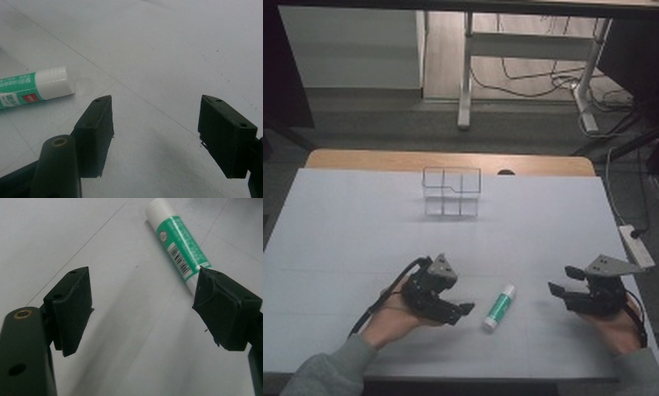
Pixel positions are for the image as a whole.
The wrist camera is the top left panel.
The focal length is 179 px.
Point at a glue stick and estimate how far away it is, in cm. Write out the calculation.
Location: (17, 92)
Opposite edges: (15, 75), (20, 105)
Span in the image = √((20 - 15)² + (105 - 75)²) = 30 px
True span ≈ 2.5 cm
Depth = focal length × true span / span in the image = 179 × 2.5 / 30 = 14.9 cm
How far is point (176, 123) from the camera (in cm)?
14.9
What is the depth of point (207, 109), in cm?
9.0
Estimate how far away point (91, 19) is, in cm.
24.8
